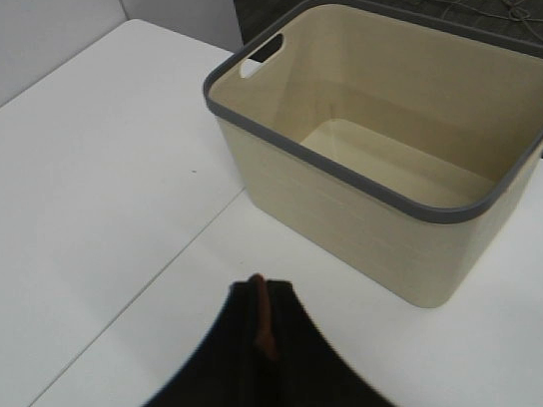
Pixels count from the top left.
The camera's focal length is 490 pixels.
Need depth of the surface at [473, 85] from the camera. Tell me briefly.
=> The surface at [473, 85] sits 61.0 centimetres from the camera.
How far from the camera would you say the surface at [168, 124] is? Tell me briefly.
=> Seen from the camera, the surface at [168, 124] lies at a depth of 89.5 centimetres.
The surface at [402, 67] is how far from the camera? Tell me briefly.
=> The camera sees the surface at [402, 67] at a depth of 66.7 centimetres.
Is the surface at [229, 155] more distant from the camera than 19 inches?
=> Yes
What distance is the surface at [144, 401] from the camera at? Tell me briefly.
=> Looking through the camera, the surface at [144, 401] is about 58.0 centimetres away.
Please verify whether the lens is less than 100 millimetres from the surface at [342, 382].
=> Yes
